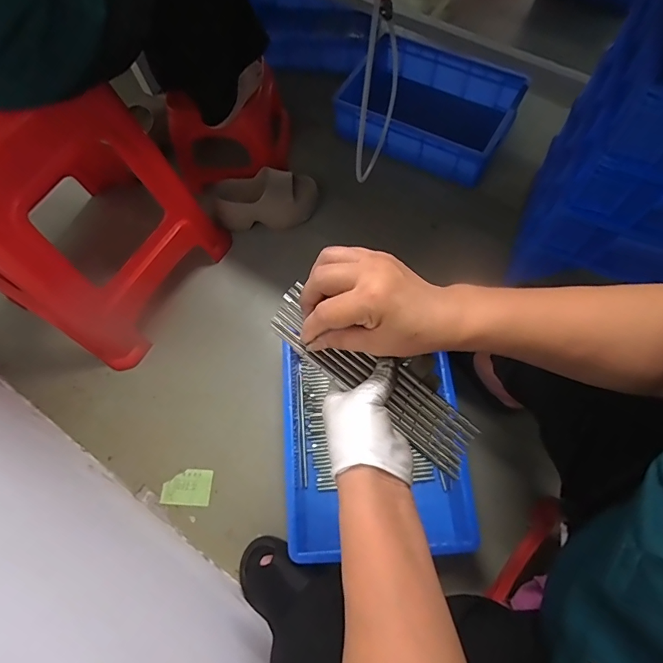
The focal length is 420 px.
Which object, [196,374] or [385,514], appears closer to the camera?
[385,514]

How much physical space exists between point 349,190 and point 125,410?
2.267ft

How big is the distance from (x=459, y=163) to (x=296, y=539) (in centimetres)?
87.6

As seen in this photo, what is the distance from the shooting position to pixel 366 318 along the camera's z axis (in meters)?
0.32

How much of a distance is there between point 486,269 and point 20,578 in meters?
0.94

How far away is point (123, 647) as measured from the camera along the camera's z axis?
0.41 metres

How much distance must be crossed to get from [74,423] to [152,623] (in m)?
0.51

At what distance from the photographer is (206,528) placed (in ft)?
2.55

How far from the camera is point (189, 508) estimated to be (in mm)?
790

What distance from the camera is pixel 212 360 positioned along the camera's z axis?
2.990 ft

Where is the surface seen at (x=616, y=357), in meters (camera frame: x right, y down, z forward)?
(0.224, 0.020, 0.334)

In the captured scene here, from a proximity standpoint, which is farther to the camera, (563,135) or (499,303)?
(563,135)

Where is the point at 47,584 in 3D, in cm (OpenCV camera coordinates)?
(-28.0, 24.9, 41.9)

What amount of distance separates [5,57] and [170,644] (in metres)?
0.68

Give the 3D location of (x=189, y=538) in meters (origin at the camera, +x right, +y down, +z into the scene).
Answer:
(-0.259, 0.376, 0.773)

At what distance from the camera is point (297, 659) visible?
38.8cm

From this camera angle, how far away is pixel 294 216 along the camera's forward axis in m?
1.00

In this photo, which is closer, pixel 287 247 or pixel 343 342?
pixel 343 342

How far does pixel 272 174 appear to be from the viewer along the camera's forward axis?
944 millimetres

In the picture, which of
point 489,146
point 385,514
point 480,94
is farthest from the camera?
point 480,94

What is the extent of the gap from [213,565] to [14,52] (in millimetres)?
792

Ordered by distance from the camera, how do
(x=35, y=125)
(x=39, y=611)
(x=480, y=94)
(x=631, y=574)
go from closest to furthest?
(x=631, y=574) < (x=39, y=611) < (x=35, y=125) < (x=480, y=94)

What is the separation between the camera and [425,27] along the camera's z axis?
1076 millimetres
